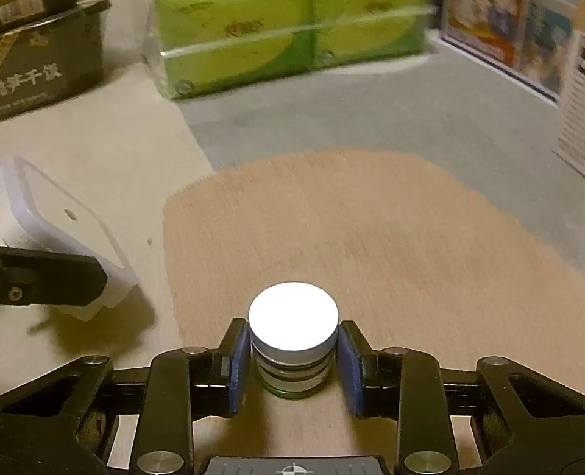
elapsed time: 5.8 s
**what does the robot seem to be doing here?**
it looks like it's lining up its gripper to grab a small bottle with a white cap.

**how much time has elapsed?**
5.8 s

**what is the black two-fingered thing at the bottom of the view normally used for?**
it's a gripper, used for grasping and moving objects.

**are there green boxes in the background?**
yes, at the top

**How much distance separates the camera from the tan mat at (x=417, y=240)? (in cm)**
~22.4cm

